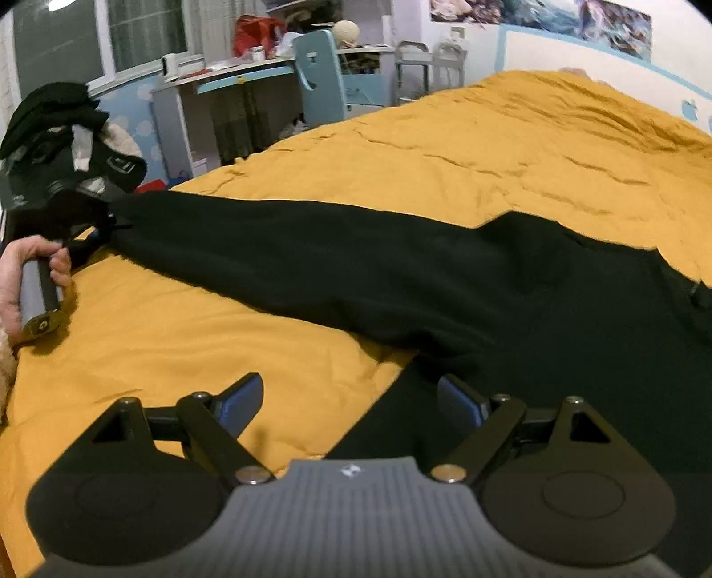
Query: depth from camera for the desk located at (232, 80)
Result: Looks like 161.9 centimeters.
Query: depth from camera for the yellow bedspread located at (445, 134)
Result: Looks like 70.1 centimeters.
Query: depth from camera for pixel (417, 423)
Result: Looks like 19.5 centimeters.
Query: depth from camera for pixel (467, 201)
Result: Looks like 44.4 centimeters.
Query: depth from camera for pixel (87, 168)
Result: Looks like 113.9 centimeters.
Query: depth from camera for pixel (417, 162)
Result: Looks like 54.8 centimeters.
